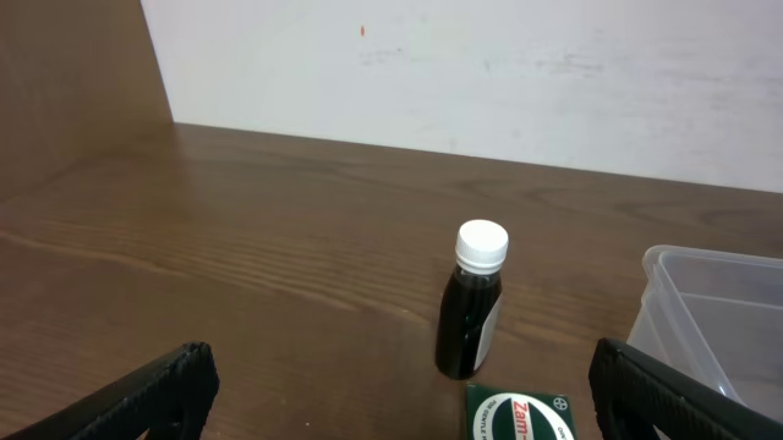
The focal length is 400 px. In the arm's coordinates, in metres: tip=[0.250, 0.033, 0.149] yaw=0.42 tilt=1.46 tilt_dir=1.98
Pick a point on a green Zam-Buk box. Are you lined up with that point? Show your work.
Green Zam-Buk box: pixel (507, 416)
Where the gripper would land if lowered vertically: below the image
Gap right in the image ≈ 0.071 m
Gap up in the image ≈ 0.069 m
Image right, in the arm's axes = (cos(yaw), sin(yaw)) = (cos(0.42), sin(0.42)) = (0.913, 0.408)
Image up, in the arm's axes = (-sin(yaw), cos(yaw)) = (-0.408, 0.913)
Move = gap right × image right + gap up × image up = 0.071 × (0.913, 0.408) + 0.069 × (-0.408, 0.913) = (0.037, 0.092) m
Goal = tip + move = (0.250, 0.033) + (0.037, 0.092) = (0.287, 0.125) m
Length of the move = √(0.037² + 0.092²) = 0.099 m
Lined up (within 0.02 m)? 0.099 ≥ 0.02, so no
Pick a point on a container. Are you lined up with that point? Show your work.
Container: pixel (727, 346)
Where the gripper would land if lowered vertically: below the image
Gap right in the image ≈ 0.238 m
Gap up in the image ≈ 0.121 m
Image right, in the arm's axes = (cos(yaw), sin(yaw)) = (cos(0.42), sin(0.42)) = (0.913, 0.408)
Image up, in the arm's axes = (-sin(yaw), cos(yaw)) = (-0.408, 0.913)
Move = gap right × image right + gap up × image up = 0.238 × (0.913, 0.408) + 0.121 × (-0.408, 0.913) = (0.168, 0.208) m
Goal = tip + move = (0.250, 0.033) + (0.168, 0.208) = (0.418, 0.241) m
Length of the move = √(0.168² + 0.208²) = 0.267 m
Lined up (within 0.02 m)? 0.267 ≥ 0.02, so no
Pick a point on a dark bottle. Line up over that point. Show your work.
Dark bottle: pixel (474, 287)
Where the gripper would land if lowered vertically: below the image
Gap right in the image ≈ 0.051 m
Gap up in the image ≈ 0.117 m
Image right, in the arm's axes = (cos(yaw), sin(yaw)) = (cos(0.42), sin(0.42)) = (0.913, 0.408)
Image up, in the arm's axes = (-sin(yaw), cos(yaw)) = (-0.408, 0.913)
Move = gap right × image right + gap up × image up = 0.051 × (0.913, 0.408) + 0.117 × (-0.408, 0.913) = (-0.001, 0.128) m
Goal = tip + move = (0.250, 0.033) + (-0.001, 0.128) = (0.249, 0.161) m
Length of the move = √((-0.001)² + 0.128²) = 0.128 m
Already lined up (within 0.02 m)? 0.128 ≥ 0.02, so no
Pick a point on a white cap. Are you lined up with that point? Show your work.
White cap: pixel (482, 237)
Where the gripper would land if lowered vertically: below the image
Gap right in the image ≈ 0.053 m
Gap up in the image ≈ 0.126 m
Image right, in the arm's axes = (cos(yaw), sin(yaw)) = (cos(0.42), sin(0.42)) = (0.913, 0.408)
Image up, in the arm's axes = (-sin(yaw), cos(yaw)) = (-0.408, 0.913)
Move = gap right × image right + gap up × image up = 0.053 × (0.913, 0.408) + 0.126 × (-0.408, 0.913) = (-0.003, 0.137) m
Goal = tip + move = (0.250, 0.033) + (-0.003, 0.137) = (0.247, 0.170) m
Length of the move = √((-0.003)² + 0.137²) = 0.137 m
Lined up (within 0.02 m)? 0.137 ≥ 0.02, so no
